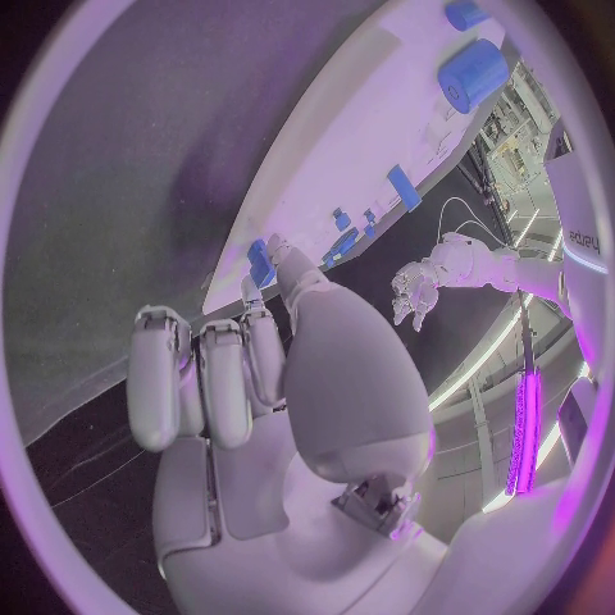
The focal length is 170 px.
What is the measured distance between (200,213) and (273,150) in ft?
0.15

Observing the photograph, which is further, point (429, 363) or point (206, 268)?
point (429, 363)

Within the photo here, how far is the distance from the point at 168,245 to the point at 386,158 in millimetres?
164

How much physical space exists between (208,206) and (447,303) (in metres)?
1.45

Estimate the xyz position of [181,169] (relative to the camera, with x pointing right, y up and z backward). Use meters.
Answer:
(-0.050, 0.046, -0.053)

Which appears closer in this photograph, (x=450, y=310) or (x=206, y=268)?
(x=206, y=268)

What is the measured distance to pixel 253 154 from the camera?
71 millimetres

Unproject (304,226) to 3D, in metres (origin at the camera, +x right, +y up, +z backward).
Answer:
(0.003, 0.054, -0.138)

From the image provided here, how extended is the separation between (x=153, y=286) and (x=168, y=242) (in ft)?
0.11

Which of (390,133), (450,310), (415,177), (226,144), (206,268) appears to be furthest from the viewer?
(450,310)

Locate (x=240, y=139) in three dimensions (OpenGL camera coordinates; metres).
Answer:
(-0.027, 0.060, -0.060)

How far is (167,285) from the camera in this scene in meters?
0.10

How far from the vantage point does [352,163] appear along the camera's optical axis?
0.311 feet

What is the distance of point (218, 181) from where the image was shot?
0.07 meters

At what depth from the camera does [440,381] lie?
1070 millimetres

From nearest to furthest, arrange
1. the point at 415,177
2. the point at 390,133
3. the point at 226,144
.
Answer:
the point at 226,144 < the point at 390,133 < the point at 415,177

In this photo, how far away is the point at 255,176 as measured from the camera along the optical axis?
0.08m

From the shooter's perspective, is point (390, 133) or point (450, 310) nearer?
point (390, 133)

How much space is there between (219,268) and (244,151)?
8.0cm

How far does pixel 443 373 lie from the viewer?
105.4 cm

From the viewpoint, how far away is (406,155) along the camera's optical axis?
0.422 ft

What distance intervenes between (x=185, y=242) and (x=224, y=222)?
27mm

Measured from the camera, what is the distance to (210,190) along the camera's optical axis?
0.07 metres
